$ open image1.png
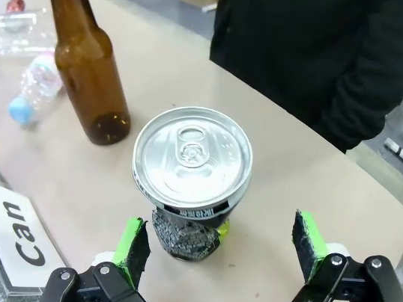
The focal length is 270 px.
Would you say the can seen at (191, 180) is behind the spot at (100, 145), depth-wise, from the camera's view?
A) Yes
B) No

B)

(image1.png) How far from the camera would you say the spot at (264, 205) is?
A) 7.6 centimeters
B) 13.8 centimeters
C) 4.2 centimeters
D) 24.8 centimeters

D)

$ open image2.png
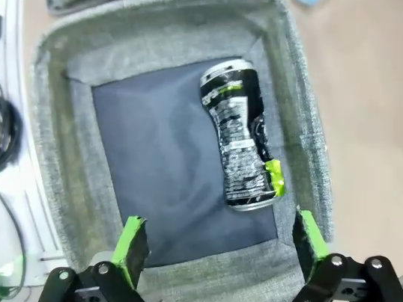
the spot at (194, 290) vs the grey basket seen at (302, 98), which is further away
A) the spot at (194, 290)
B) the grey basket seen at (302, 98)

A)

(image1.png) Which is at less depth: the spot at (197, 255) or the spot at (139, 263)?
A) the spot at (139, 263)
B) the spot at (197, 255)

A)

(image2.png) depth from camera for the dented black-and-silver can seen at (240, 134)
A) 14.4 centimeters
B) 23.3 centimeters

B)

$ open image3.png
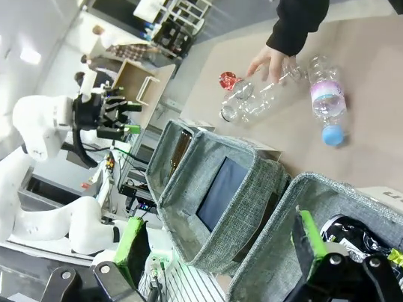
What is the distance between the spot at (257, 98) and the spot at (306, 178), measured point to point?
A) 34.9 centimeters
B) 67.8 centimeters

A)

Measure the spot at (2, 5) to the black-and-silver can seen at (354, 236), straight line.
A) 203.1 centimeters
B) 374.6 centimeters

B)

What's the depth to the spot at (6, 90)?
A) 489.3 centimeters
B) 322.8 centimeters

B)

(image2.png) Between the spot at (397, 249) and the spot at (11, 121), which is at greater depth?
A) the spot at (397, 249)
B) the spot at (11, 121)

B)

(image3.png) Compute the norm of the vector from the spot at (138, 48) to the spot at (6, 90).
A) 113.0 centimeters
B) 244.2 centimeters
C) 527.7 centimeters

B)

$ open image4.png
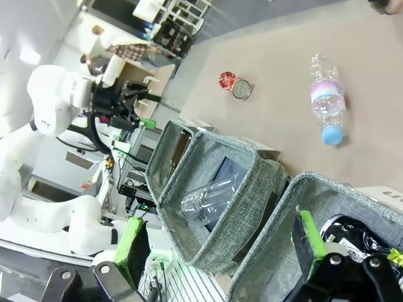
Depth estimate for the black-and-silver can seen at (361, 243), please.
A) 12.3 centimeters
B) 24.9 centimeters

B)

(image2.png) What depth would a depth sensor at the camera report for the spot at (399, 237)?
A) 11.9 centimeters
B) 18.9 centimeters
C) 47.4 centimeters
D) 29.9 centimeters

D)

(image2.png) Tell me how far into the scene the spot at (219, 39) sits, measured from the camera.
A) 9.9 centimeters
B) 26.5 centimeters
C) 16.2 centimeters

B)

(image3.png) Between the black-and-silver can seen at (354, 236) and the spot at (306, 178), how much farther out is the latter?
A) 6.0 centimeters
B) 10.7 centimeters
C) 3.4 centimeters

A)

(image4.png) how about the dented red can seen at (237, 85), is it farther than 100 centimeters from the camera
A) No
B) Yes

A)

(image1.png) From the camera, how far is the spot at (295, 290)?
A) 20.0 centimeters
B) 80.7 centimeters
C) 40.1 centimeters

A)

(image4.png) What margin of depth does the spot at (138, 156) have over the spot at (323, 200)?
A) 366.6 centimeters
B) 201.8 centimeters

B)

